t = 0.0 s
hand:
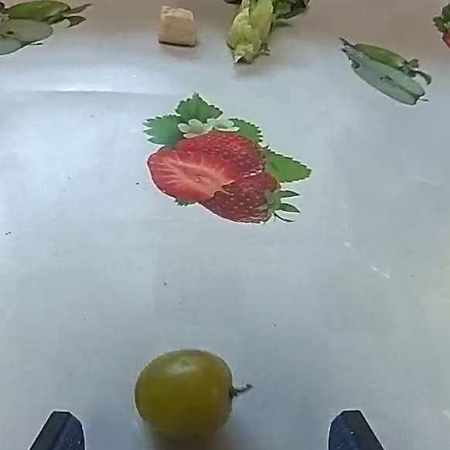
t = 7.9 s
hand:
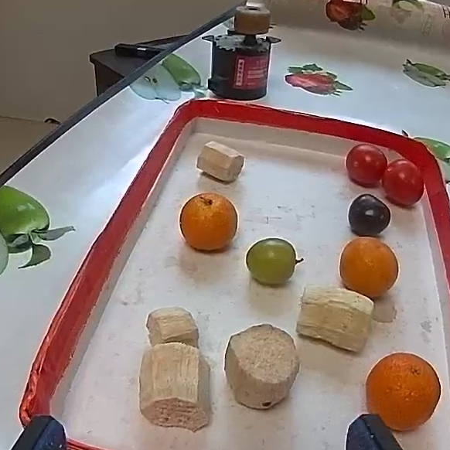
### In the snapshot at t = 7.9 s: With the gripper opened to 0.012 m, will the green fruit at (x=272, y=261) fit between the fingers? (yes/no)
No.

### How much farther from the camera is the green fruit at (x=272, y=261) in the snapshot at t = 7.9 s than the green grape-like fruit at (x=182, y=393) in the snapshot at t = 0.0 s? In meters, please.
0.134 m.

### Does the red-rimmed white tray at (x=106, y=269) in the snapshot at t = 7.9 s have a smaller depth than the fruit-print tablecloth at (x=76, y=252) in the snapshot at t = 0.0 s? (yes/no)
No.

